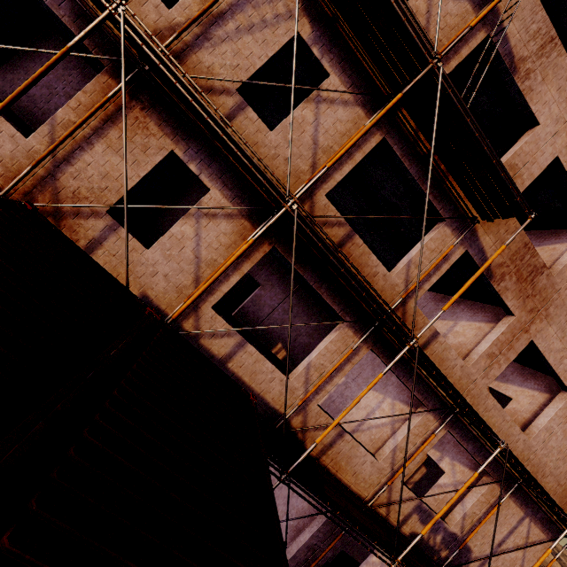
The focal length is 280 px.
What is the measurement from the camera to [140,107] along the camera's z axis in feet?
20.1

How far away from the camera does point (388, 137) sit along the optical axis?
24.0 feet

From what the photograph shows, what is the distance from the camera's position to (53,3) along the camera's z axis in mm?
5590

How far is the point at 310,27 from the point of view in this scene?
21.6ft

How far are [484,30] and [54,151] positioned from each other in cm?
1089

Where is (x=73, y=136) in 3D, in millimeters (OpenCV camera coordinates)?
(-4397, -3077, 5949)

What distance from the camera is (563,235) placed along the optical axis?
10398 millimetres

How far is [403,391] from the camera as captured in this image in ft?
34.1

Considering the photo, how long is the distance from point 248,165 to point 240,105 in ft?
8.13

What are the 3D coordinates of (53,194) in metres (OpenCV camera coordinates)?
(-4.88, -1.89, 6.01)

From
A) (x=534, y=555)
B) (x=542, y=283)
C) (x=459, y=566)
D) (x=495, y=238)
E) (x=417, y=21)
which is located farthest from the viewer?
(x=534, y=555)

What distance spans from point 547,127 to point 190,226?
412 inches

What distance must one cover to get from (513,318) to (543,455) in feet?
17.7

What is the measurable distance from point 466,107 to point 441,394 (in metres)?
7.44

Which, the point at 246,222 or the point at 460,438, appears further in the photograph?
the point at 460,438

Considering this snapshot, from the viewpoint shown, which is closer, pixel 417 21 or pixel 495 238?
pixel 417 21

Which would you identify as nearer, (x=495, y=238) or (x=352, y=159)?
(x=352, y=159)

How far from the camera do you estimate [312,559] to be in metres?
8.56

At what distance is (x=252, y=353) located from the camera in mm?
7348

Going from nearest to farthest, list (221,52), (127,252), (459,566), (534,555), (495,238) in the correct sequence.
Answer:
(127,252)
(221,52)
(495,238)
(459,566)
(534,555)

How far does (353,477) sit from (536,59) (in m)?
13.0

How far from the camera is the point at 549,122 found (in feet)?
27.0

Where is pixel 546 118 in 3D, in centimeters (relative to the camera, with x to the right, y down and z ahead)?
(758, -477, 818)
